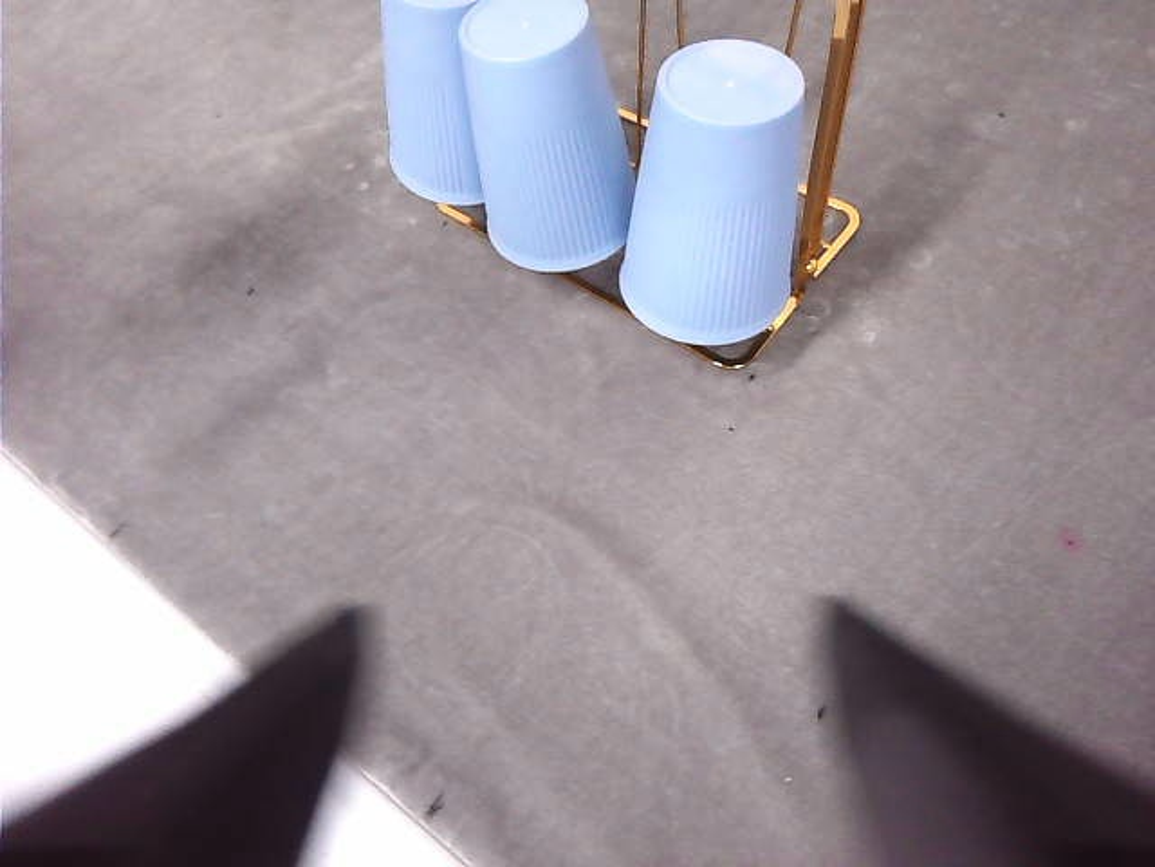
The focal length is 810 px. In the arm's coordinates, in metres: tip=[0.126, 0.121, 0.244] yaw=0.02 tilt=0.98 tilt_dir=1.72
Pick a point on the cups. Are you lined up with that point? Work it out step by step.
Cups: at (713, 197)
Spot straight below the gripper: (695, 843)
Offset right in the image ≈ 0.029 m
Offset up in the image ≈ 0.209 m
Image right, in the arm's axes = (cos(yaw), sin(yaw)) = (cos(0.02), sin(0.02)) = (1.000, 0.020)
Image up, in the arm's axes = (-sin(yaw), cos(yaw)) = (-0.020, 1.000)
Move = offset right × image right + offset up × image up = 0.029 × (1.000, 0.020) + 0.209 × (-0.020, 1.000) = (0.025, 0.210) m
Goal = tip + move = (0.126, 0.121) + (0.025, 0.210) = (0.151, 0.331) m
Length of the move = √(0.025² + 0.210²) = 0.211 m
Lined up (within 0.02 m)? 0.211 ≥ 0.02, so no
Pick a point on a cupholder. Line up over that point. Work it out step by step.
Cupholder: at (831, 147)
Spot straight below the gripper: (695, 843)
Offset right in the image ≈ 0.083 m
Offset up in the image ≈ 0.261 m
Image right, in the arm's axes = (cos(yaw), sin(yaw)) = (cos(0.02), sin(0.02)) = (1.000, 0.020)
Image up, in the arm's axes = (-sin(yaw), cos(yaw)) = (-0.020, 1.000)
Move = offset right × image right + offset up × image up = 0.083 × (1.000, 0.020) + 0.261 × (-0.020, 1.000) = (0.078, 0.263) m
Goal = tip + move = (0.126, 0.121) + (0.078, 0.263) = (0.204, 0.384) m
Length of the move = √(0.078² + 0.263²) = 0.274 m
Lined up before the move (within 0.02 m)? 0.274 ≥ 0.02, so no
